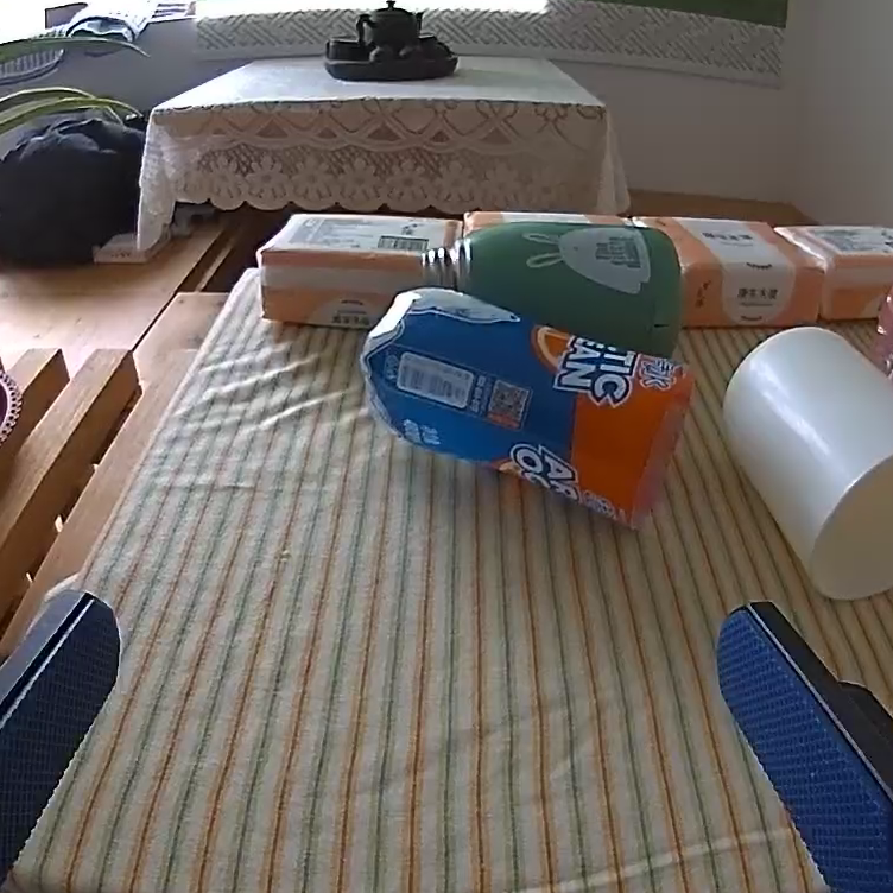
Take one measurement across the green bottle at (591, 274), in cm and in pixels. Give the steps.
Real size ≈ 10.9 cm
Opposite edges: (464, 236), (683, 302)
Size in pixels = √((683 − 464)² + (302 − 236)²) = 229 px
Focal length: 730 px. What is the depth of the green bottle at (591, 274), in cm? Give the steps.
Distance from the camera = focal length × real size / size in pixels = 730 × 10.9 / 229 = 34.7 cm
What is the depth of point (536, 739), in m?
0.19
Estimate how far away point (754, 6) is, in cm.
148.2
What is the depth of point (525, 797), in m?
0.18
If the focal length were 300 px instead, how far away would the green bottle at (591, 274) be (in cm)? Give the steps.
Distance from the camera = focal length × real size / size in pixels = 300 × 10.9 / 229 = 14.3 cm
